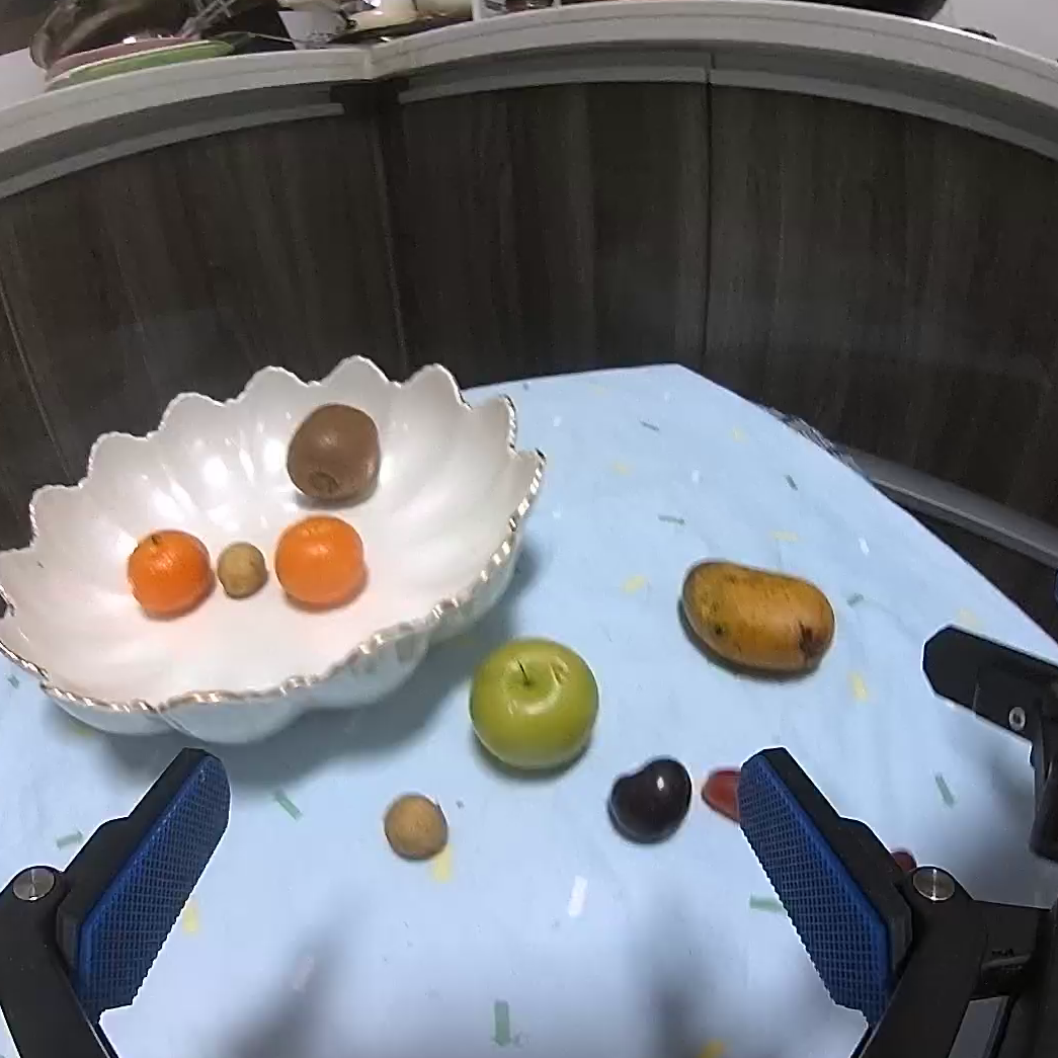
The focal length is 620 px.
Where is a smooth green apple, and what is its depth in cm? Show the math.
Pixel: (532, 703)
Edges: (520, 769), (546, 640)
Apparent size = √((546 - 520)² + (769 - 640)²) = 132 px
True size ≈ 4.7 cm
Depth = focal length · true size / apparent size = 620 · 4.7 / 132 = 22.1 cm
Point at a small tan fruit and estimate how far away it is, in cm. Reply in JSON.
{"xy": [751, 616], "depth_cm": 24.3}
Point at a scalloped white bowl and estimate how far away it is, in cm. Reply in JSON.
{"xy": [228, 671], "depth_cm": 27.0}
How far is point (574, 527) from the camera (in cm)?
34.6
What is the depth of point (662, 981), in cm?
16.1
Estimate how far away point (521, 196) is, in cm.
53.2
